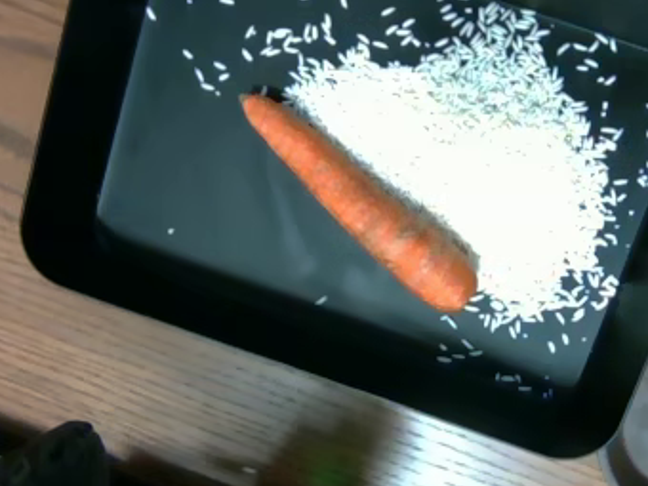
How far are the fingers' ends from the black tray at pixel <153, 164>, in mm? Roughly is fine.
242
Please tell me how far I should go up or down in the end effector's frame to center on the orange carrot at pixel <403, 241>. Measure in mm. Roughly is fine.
down: 48
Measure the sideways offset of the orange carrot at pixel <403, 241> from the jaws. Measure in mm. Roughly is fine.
right: 5
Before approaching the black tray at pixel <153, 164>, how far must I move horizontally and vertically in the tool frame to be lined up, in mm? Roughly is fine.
left: 115; down: 29
